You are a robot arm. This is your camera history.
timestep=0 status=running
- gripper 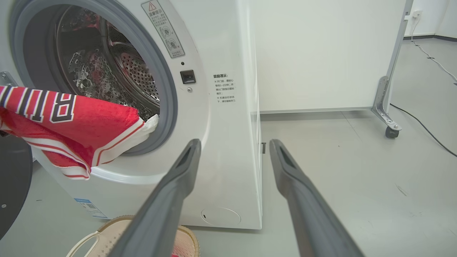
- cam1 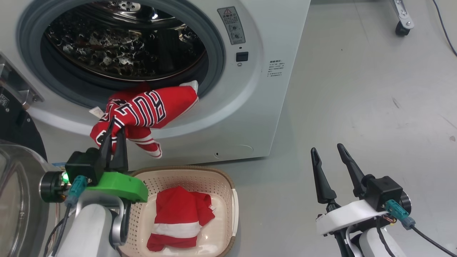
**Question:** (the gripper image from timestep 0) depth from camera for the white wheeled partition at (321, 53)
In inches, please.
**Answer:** 28.5 in

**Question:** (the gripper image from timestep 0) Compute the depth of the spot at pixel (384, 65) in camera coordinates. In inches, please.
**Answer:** 27.7 in

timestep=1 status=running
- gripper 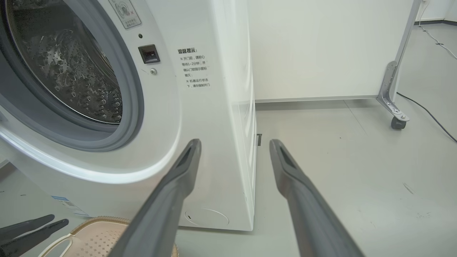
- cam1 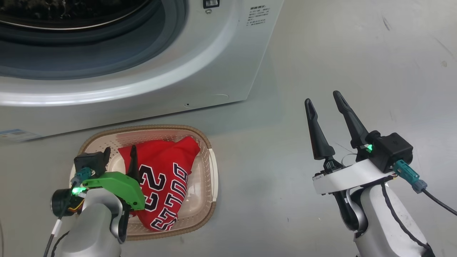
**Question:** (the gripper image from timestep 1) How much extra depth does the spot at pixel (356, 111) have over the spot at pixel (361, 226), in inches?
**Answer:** 15.2 in

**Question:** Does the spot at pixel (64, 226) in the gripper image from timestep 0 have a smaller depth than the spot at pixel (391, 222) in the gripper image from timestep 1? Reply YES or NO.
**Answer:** NO

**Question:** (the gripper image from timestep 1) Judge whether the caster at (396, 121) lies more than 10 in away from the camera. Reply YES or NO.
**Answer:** YES

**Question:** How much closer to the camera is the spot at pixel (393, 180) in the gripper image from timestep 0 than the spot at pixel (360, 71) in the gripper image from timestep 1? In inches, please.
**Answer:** 4.9 in

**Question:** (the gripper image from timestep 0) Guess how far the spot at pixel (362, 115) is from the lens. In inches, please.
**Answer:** 36.3 in

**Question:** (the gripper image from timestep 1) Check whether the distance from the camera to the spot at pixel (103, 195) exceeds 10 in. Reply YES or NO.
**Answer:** YES

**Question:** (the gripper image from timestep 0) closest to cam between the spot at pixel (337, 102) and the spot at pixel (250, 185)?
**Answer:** The spot at pixel (250, 185)

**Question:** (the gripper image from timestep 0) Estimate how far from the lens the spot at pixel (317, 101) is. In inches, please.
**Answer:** 34.0 in

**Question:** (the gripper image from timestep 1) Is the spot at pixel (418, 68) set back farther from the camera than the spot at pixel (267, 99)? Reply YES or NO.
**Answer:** YES

